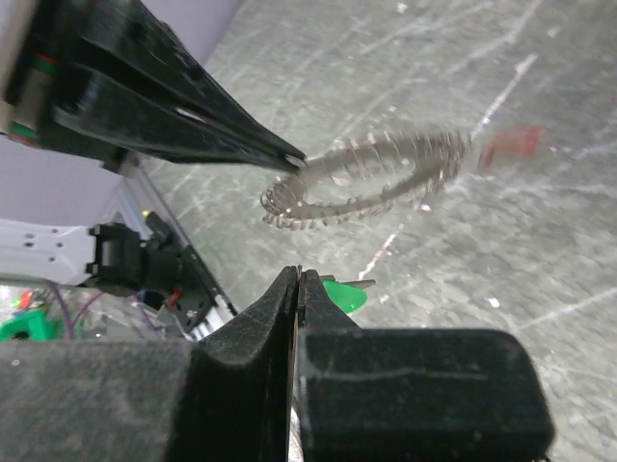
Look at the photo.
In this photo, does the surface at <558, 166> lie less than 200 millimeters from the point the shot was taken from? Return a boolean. False
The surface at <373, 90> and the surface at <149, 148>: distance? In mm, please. 354 millimeters.
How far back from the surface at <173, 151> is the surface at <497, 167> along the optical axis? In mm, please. 187 millimeters.
